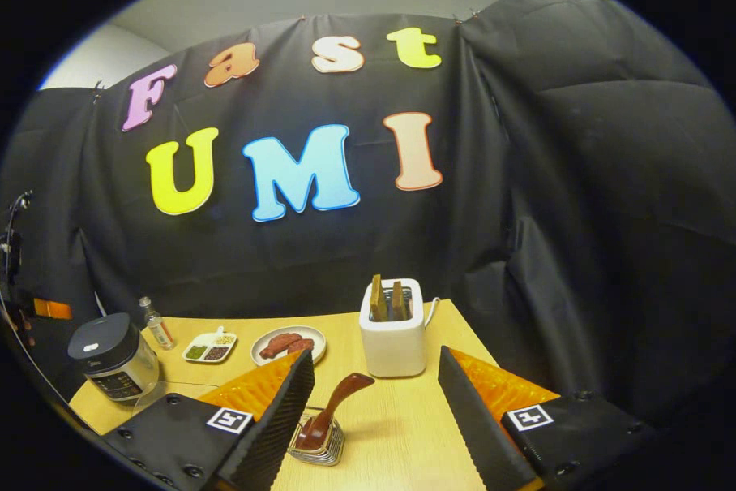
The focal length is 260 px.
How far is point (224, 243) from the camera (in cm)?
80.9
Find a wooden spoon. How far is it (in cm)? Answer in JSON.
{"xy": [318, 427], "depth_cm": 26.2}
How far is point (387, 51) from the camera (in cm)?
72.6
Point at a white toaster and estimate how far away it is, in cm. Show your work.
Position in the image: (393, 338)
Endpoints: (361, 329), (424, 326)
Size in the image = sqrt((424 - 361)^2 + (329 - 326)^2) = 63 px
Actual size: about 11.4 cm
Distance from the camera = focal length * actual size / size in the image = 260 * 11.4 / 63 = 47.0 cm
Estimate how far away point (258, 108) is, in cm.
72.0
